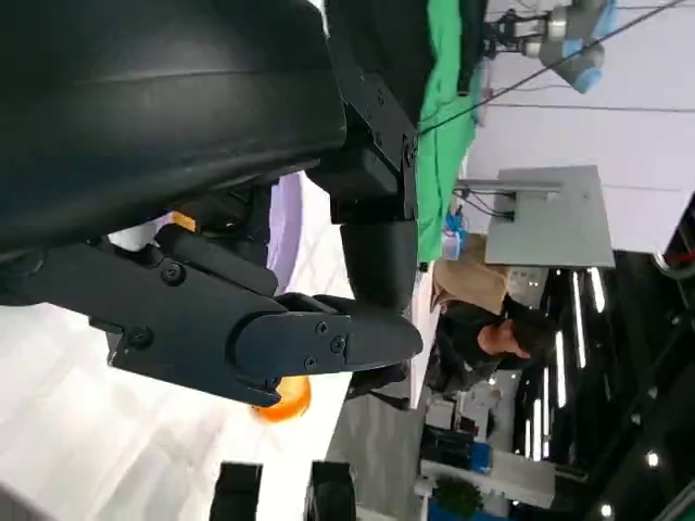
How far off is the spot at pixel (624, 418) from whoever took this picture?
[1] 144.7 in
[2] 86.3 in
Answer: [1]
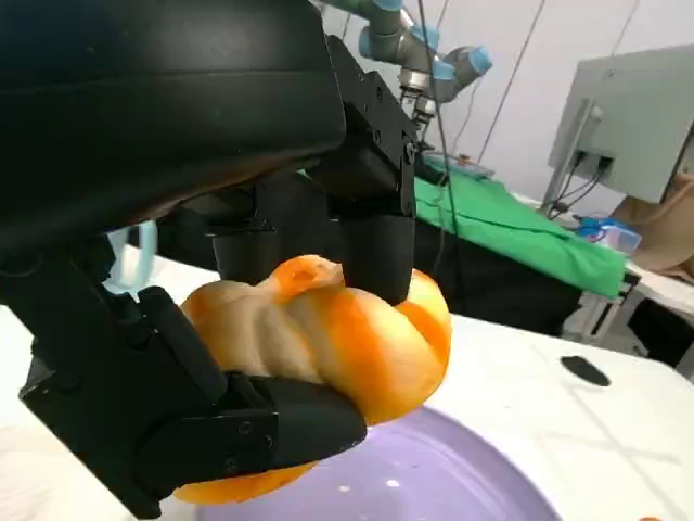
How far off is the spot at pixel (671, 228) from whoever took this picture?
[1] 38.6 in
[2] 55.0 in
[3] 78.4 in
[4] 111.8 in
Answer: [1]
